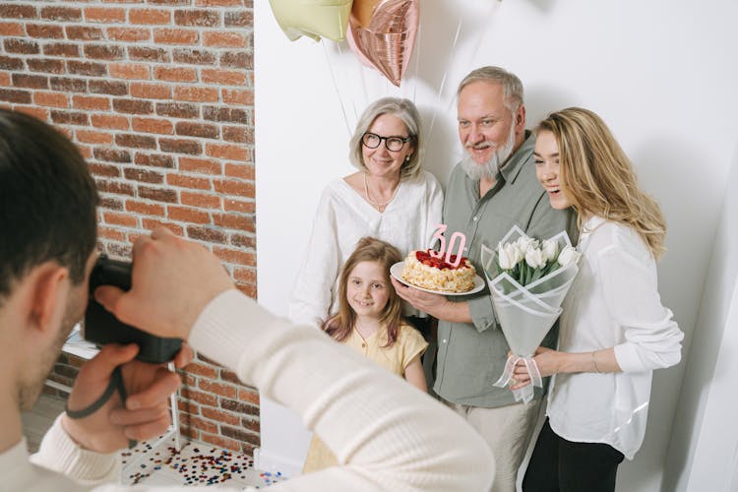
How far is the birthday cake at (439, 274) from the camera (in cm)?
193.3
